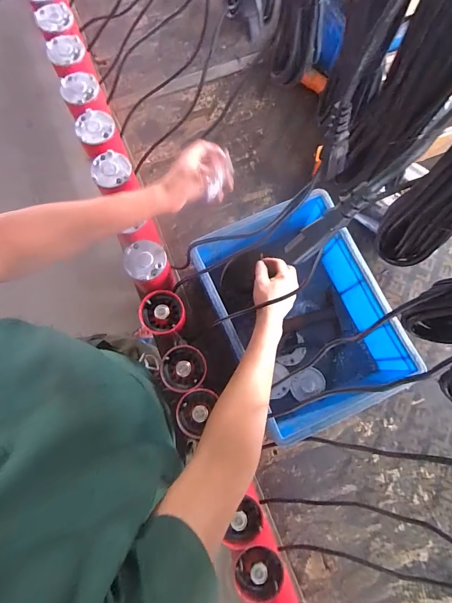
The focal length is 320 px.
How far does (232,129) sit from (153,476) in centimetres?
81.0

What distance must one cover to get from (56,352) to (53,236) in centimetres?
16.4

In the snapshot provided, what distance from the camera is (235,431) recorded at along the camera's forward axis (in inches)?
15.70

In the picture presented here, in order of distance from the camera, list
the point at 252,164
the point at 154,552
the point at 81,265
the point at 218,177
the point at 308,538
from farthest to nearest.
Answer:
the point at 81,265
the point at 252,164
the point at 308,538
the point at 218,177
the point at 154,552

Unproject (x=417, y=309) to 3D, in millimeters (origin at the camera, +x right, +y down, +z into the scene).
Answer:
(205, 9, 343)

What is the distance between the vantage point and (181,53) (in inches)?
34.59

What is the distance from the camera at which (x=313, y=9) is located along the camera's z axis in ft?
1.220

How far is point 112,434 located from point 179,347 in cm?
22.5

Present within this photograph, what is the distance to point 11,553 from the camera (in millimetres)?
197

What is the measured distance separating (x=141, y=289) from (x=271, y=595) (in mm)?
555

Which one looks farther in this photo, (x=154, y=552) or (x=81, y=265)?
(x=81, y=265)

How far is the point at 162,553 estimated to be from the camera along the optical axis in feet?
0.845

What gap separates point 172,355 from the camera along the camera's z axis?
577mm

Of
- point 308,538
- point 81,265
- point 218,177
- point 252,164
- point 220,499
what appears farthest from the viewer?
point 81,265

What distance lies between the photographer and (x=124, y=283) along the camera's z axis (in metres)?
1.571

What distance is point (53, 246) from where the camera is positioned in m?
0.448

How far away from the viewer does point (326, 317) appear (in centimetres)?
70.8

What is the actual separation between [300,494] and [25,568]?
58.2cm

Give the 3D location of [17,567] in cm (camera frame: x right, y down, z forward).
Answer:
(-12.6, 16.1, 19.4)

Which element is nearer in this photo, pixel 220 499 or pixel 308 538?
pixel 220 499

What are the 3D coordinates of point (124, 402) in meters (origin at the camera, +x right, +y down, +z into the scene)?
(-0.133, 0.133, 0.421)

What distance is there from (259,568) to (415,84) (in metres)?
0.633

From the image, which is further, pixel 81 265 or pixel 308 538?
pixel 81 265
